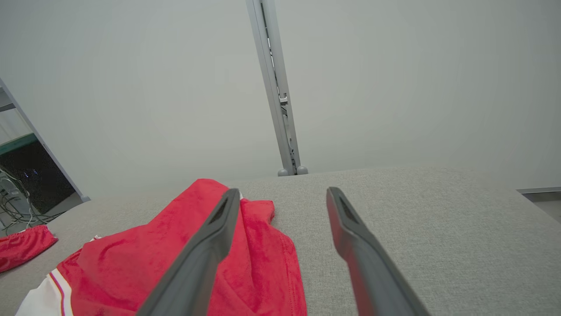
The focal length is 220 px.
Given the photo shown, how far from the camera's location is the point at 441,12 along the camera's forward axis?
1.688 feet

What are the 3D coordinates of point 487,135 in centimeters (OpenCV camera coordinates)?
(63.9, -12.2, 64.0)

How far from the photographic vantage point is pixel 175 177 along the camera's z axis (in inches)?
34.75

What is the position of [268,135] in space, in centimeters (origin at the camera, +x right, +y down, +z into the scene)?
(-3.8, -13.9, 74.8)

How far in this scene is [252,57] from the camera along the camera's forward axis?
631mm

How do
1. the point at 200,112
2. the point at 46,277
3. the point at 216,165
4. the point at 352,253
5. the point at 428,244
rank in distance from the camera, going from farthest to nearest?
1. the point at 216,165
2. the point at 200,112
3. the point at 46,277
4. the point at 428,244
5. the point at 352,253

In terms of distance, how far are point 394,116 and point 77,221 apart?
906mm

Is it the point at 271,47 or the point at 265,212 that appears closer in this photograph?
the point at 265,212

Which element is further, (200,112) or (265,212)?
(200,112)

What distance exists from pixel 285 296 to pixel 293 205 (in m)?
0.169

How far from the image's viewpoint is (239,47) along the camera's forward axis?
2.036 ft

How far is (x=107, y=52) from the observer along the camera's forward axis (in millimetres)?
664

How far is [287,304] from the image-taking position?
0.232m

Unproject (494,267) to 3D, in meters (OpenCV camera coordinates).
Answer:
(0.239, 0.102, 0.228)

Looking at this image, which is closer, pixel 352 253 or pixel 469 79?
pixel 352 253

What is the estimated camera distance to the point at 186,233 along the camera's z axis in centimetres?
30.8

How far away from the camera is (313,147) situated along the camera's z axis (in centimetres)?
76.0

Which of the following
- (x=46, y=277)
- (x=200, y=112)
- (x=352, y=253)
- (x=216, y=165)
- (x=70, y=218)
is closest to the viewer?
(x=352, y=253)

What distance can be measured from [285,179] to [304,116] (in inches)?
11.68

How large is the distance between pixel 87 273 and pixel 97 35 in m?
0.730

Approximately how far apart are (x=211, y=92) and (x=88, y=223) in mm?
485

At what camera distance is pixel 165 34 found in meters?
0.624

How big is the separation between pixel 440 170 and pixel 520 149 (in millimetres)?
501
